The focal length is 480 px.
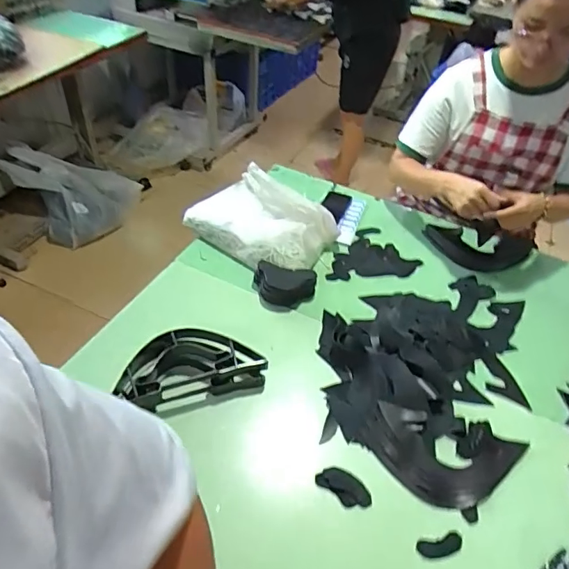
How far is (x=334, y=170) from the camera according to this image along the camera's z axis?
2540 millimetres

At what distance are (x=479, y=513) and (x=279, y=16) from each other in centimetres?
173.9

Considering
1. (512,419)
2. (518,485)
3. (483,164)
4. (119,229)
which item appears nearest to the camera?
(518,485)

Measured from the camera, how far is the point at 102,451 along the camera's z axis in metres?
0.238

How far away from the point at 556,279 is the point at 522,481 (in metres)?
0.574

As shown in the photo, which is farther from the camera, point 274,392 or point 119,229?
point 119,229

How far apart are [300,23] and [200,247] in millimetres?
1121

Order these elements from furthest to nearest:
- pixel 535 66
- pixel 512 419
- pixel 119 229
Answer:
pixel 119 229
pixel 535 66
pixel 512 419

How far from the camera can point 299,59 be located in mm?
2103

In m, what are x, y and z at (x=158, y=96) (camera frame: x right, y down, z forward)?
(-0.569, -0.852, 2.186)

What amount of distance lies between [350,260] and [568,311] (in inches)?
20.01

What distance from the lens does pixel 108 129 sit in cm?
213.6

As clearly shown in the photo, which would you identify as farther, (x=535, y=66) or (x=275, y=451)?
(x=535, y=66)

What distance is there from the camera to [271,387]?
34.98 inches

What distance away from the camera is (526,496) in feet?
2.553

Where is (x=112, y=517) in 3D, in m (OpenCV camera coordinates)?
(-0.085, 0.115, 0.238)

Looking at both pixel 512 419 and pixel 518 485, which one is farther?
pixel 512 419

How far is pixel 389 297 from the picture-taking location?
1078 millimetres

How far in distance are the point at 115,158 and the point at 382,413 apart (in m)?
1.733

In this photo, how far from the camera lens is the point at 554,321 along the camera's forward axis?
1081 millimetres

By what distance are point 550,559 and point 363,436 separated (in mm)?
318

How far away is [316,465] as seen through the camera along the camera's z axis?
2.605ft

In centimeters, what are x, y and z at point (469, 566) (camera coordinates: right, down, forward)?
(27.0, 41.3, 70.7)
